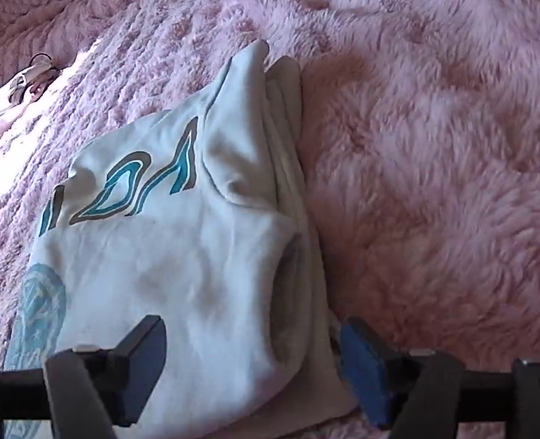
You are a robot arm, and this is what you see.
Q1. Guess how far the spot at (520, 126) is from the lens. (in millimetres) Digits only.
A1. 207

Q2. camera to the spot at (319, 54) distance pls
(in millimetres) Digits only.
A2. 381

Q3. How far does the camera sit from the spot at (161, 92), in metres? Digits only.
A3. 0.579

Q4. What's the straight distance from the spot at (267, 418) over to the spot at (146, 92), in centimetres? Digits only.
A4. 48.6

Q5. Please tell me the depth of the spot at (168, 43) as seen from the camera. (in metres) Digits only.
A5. 0.732

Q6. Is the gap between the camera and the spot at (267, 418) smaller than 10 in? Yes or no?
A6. Yes.

